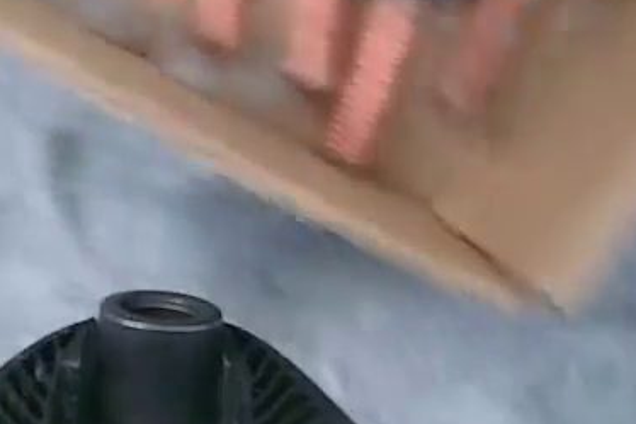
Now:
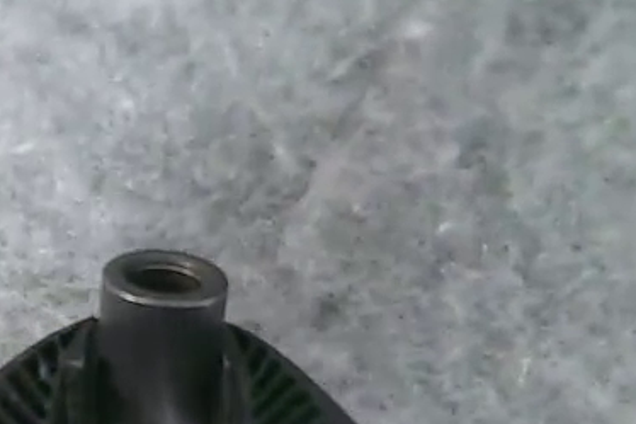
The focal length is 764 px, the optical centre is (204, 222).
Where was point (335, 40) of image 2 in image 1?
out of view
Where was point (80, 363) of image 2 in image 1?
on the gripper
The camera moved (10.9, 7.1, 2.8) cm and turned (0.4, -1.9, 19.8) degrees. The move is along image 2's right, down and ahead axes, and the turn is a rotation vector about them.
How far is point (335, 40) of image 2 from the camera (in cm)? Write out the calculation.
Match in image 1: out of view, so can't triangulate
Depth ≈ 13.1 cm
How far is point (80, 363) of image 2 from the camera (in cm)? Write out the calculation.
Match in image 1: it moves with the camera, so can't triangulate
Depth ≈ 11.3 cm
